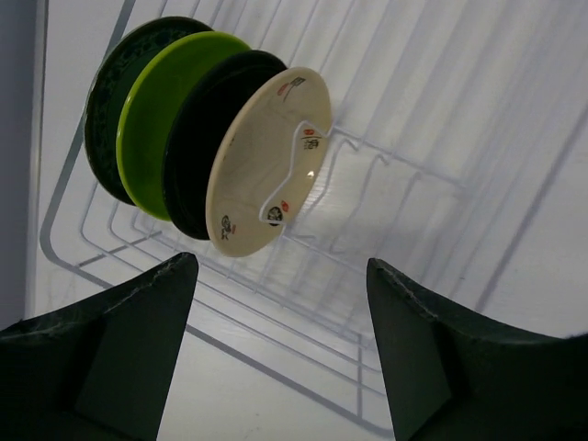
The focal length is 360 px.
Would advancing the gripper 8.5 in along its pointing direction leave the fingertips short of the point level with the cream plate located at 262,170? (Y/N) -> N
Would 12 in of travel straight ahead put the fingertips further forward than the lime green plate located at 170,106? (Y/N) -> Y
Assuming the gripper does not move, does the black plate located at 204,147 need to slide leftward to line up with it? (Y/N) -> N
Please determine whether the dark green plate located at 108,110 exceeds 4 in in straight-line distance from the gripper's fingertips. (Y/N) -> Y
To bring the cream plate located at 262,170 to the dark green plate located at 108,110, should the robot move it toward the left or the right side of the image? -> left
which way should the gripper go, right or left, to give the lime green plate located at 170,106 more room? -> right
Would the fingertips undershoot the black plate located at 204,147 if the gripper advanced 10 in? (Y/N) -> N
